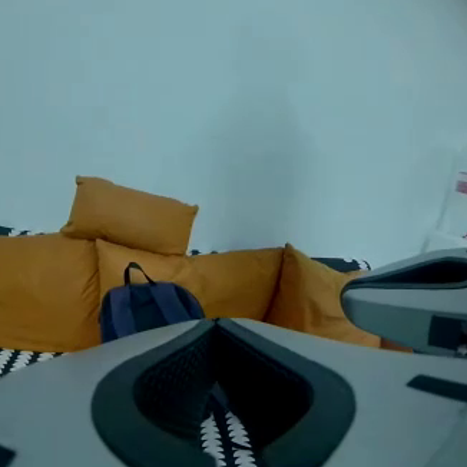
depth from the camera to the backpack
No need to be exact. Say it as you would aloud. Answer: forty centimetres
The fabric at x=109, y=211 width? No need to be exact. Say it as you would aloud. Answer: fifteen centimetres
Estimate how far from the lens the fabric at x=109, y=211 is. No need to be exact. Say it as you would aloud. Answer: fifty-three centimetres
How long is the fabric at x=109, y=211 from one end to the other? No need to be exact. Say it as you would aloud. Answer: thirty-three centimetres
